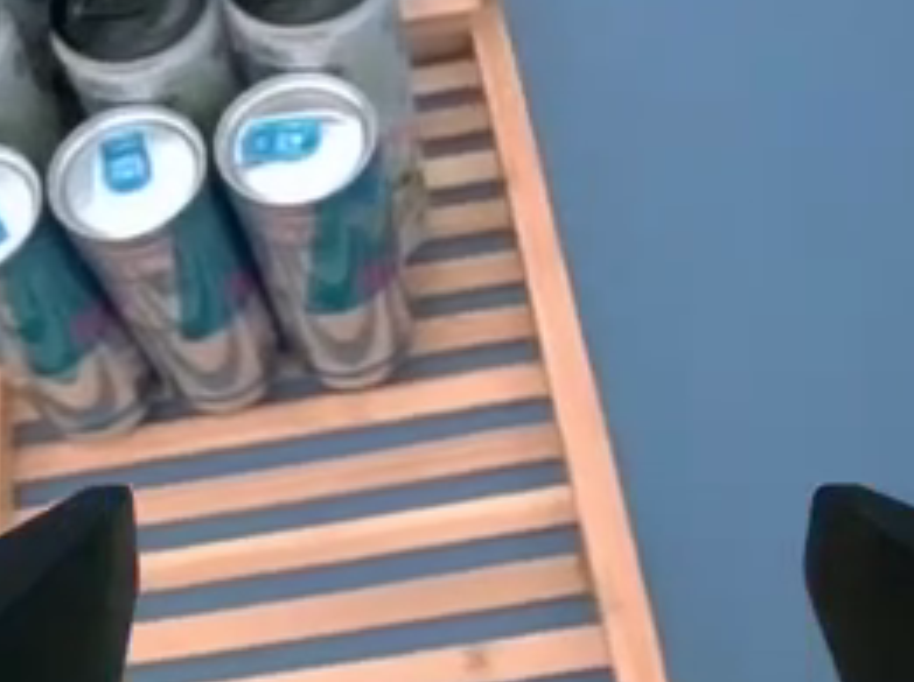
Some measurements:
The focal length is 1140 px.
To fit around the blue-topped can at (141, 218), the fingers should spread 4.7 centimeters.
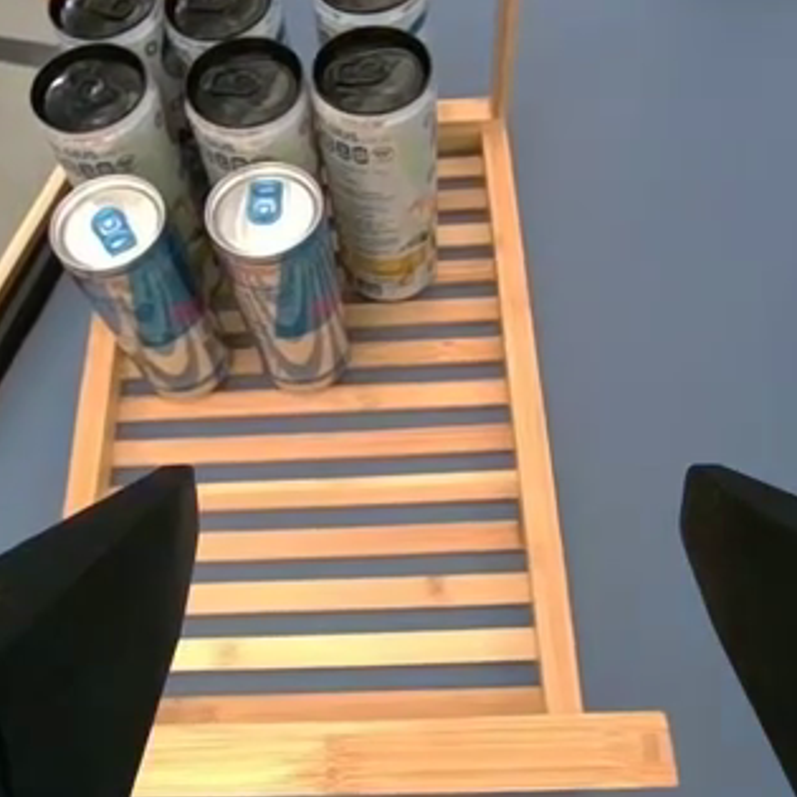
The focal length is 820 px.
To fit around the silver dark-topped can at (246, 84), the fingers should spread 5.2 centimeters.
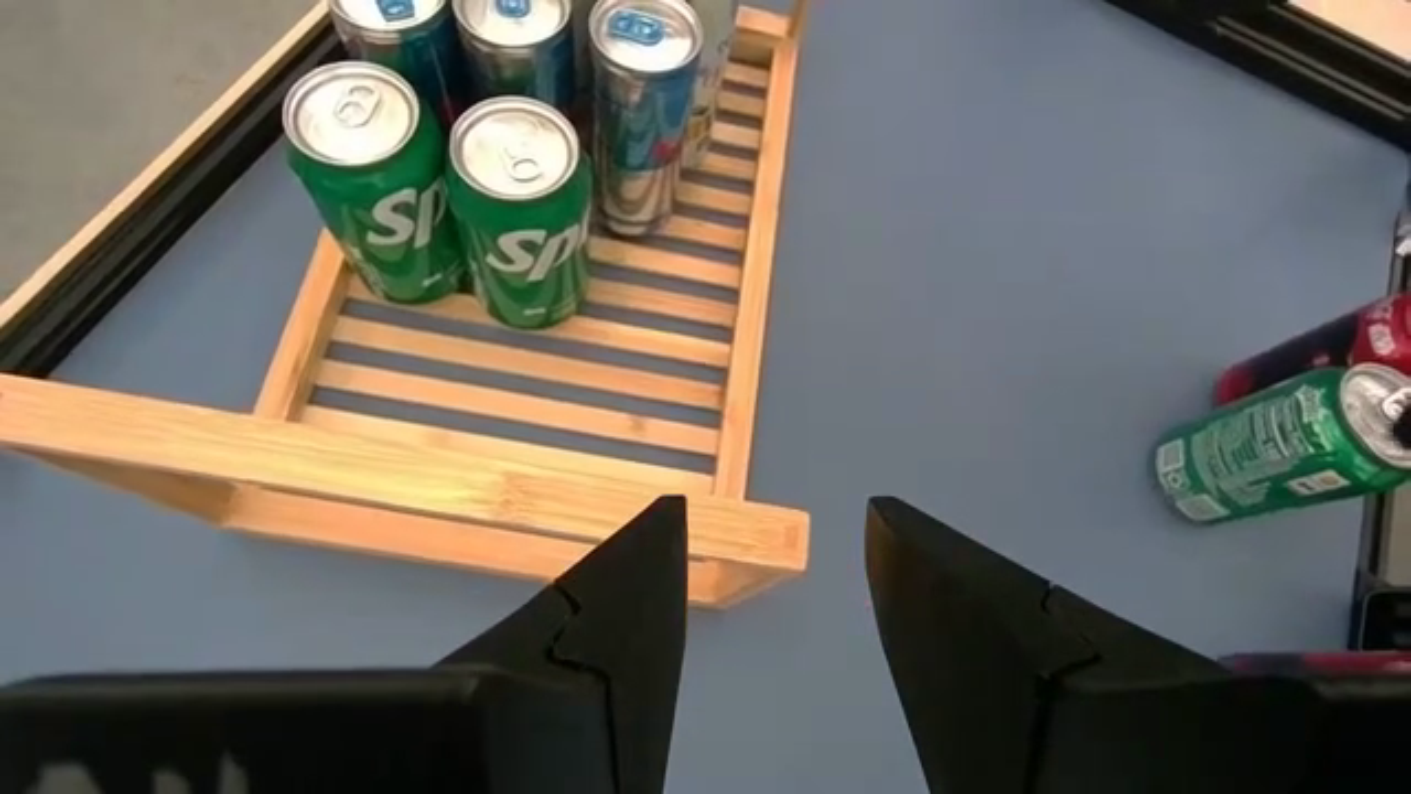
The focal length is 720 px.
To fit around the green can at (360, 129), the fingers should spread 6.2 centimeters.
